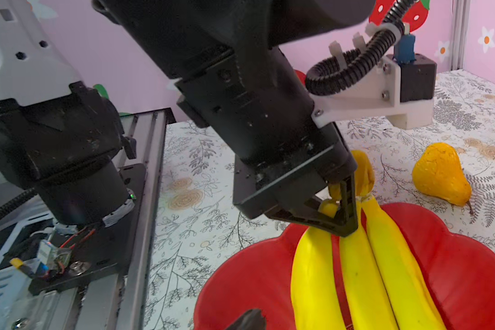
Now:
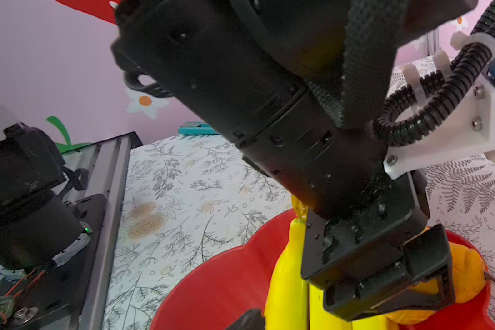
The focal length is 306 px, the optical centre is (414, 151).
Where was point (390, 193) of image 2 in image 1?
moved
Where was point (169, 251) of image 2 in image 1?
[207, 226]
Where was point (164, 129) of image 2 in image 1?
hidden
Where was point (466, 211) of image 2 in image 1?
[487, 225]
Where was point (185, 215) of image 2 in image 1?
[221, 194]
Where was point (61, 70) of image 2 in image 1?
[113, 42]
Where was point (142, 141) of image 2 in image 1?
[176, 118]
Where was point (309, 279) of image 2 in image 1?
moved
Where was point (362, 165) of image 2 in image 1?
moved
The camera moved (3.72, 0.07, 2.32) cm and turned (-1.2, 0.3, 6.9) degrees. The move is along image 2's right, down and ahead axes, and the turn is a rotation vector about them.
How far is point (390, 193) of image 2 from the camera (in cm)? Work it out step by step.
Same point in image 1: it moved, so can't triangulate
Depth by eye ≈ 13.9 cm
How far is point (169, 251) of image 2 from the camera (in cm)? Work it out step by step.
Same point in image 1: (207, 226)
Lens distortion: small, but non-square pixels can throw off triangulation
Depth by eye ≈ 34.5 cm
